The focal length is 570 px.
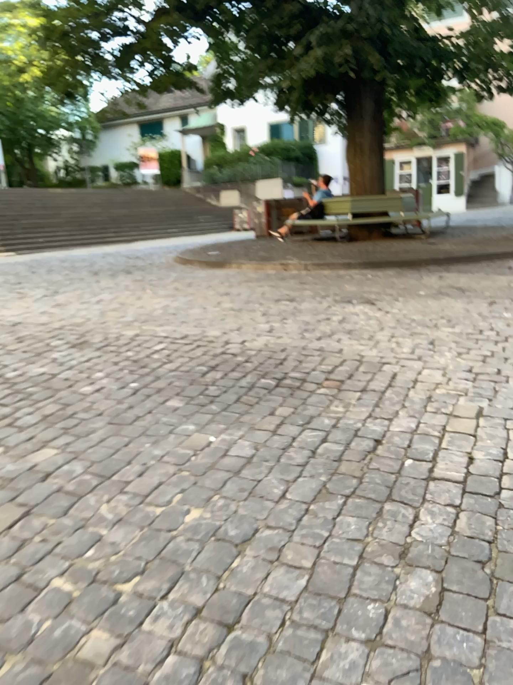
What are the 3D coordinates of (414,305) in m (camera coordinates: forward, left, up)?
(4.66, -1.29, 0.24)

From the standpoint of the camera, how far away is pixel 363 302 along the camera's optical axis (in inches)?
190

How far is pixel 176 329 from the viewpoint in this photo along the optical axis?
445cm

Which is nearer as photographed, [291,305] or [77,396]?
[77,396]

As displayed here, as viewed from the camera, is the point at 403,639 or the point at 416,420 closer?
the point at 403,639

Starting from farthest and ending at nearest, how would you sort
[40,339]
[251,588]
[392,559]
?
[40,339] → [392,559] → [251,588]

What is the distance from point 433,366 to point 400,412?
2.48ft

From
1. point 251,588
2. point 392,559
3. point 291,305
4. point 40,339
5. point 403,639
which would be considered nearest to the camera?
point 403,639

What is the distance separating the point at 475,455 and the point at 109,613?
163 cm

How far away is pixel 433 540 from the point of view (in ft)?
6.36

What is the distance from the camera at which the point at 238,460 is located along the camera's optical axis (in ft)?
8.20

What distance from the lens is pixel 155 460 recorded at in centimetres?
253

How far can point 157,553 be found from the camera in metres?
1.90

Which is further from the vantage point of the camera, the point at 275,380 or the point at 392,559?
the point at 275,380

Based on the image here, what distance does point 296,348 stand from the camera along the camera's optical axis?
3.96 metres

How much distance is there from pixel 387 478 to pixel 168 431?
3.59ft

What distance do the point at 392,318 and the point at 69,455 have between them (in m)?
2.67

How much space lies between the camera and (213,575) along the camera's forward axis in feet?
5.89

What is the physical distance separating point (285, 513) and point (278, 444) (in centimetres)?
56

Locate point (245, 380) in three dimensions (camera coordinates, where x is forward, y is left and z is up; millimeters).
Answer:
(3457, 58, -271)

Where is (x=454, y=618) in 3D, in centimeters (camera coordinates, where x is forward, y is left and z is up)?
(160, -55, -79)

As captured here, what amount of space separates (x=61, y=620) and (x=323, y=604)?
0.75 metres

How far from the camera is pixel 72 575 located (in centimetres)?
182
